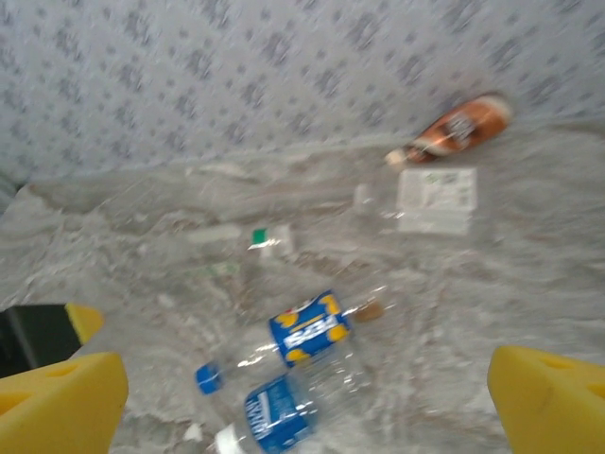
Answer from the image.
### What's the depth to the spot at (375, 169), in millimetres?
Approximately 547 mm.

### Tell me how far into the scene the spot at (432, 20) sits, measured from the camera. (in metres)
It's about 0.443 m away.

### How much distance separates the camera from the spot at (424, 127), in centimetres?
57.6 cm or so.

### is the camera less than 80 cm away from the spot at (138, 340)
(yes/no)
yes

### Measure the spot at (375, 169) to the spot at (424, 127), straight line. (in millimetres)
The distance is about 113 mm.

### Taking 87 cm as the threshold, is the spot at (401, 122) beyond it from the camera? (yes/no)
no

